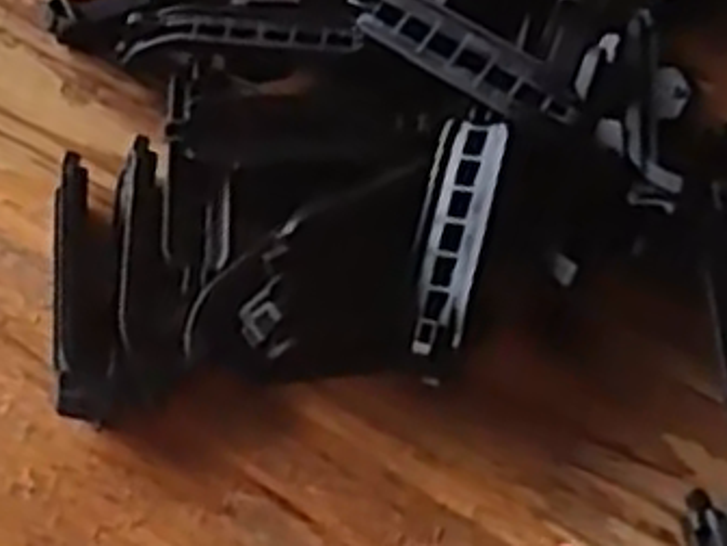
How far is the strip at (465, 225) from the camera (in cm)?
35.0
